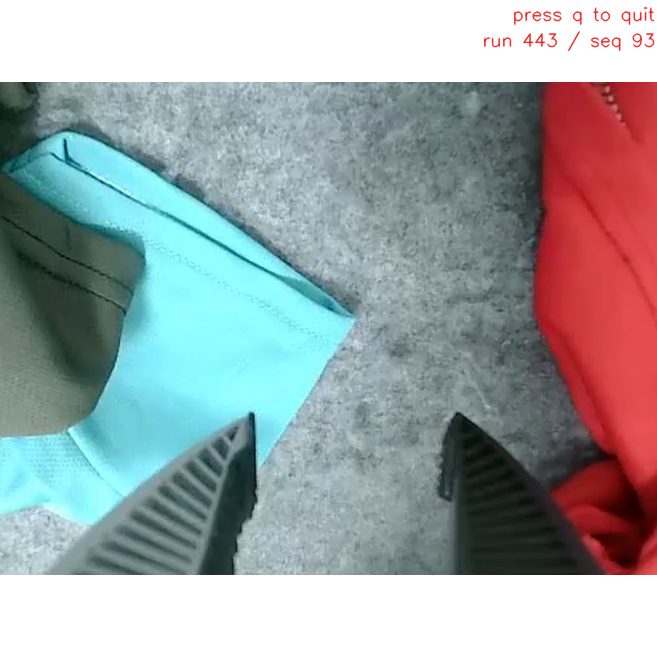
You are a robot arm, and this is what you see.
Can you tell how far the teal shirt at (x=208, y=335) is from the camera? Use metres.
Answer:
0.194
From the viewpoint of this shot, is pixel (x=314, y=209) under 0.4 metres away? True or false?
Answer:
true
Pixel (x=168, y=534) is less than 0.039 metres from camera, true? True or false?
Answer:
false
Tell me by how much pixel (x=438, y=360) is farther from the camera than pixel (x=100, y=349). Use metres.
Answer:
0.040
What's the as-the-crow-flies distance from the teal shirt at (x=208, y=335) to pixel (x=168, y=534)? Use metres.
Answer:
0.110
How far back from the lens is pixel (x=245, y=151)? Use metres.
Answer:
0.179
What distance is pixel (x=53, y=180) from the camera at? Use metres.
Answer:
0.171
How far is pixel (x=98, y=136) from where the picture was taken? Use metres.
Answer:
0.173
